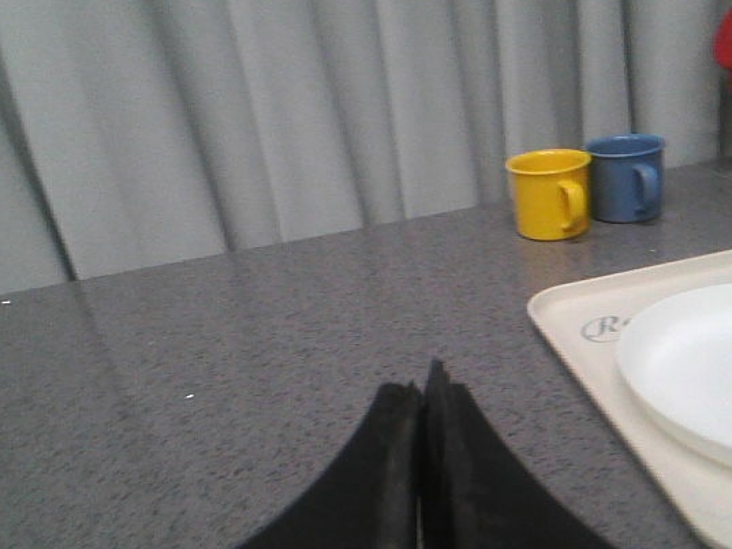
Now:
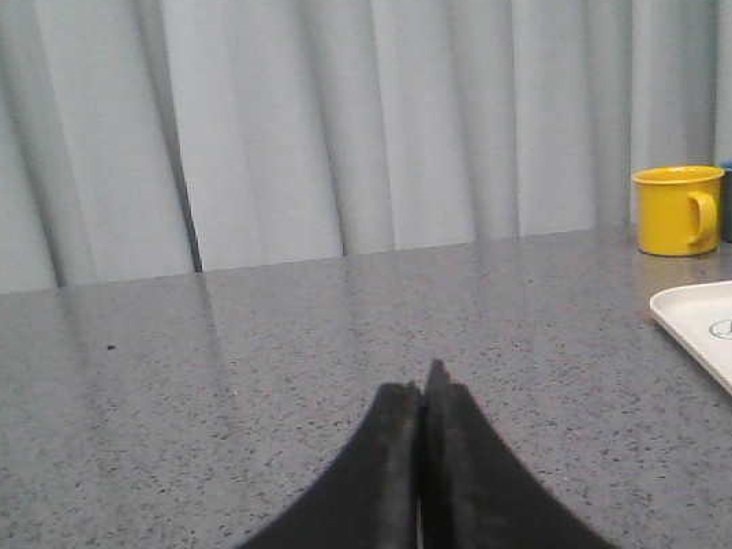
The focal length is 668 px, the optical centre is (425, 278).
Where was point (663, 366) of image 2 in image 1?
[543, 377]
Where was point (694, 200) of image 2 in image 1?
[564, 189]
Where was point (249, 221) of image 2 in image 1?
[120, 225]
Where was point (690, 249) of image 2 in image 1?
[564, 233]
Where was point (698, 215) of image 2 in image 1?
[568, 203]
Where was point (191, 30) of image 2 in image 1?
[30, 25]
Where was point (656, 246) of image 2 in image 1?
[533, 232]
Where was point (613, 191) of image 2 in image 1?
[492, 168]
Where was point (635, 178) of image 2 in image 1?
[509, 166]
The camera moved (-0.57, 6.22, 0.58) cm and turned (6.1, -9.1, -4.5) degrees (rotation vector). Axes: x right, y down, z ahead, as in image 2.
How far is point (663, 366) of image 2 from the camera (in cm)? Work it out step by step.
Same point in image 1: (543, 377)
Lens distortion: small
With the camera's turn undone = (543, 377) rotated by (-6.1, 9.1, 4.5) degrees = (649, 471)
Parallax in y = 471 - 366 = 105 px
Pixels from centre = 471 - 278 = 193 px
Depth = (focal length * move down - pixels from centre * move ahead) / parallax = (668 * 6.22 - 193 * 0.58) / 105 = (4154.96 - 111.94) / 105 = 4043.02 / 105 = 38.5 cm
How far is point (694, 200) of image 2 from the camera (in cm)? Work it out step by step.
Same point in image 1: (564, 189)
Lens distortion: small
With the camera's turn undone = (564, 189) rotated by (-6.1, 9.1, 4.5) degrees = (682, 274)
Parallax in y = 274 - 200 = 74 px
Pixels from centre = 274 - 278 = -4 px
Depth = (focal length * move down - pixels from centre * move ahead) / parallax = (668 * 6.22 - (-4) * 0.58) / 74 = (4154.96 - (-2.32)) / 74 = 4157.28 / 74 = 56.2 cm
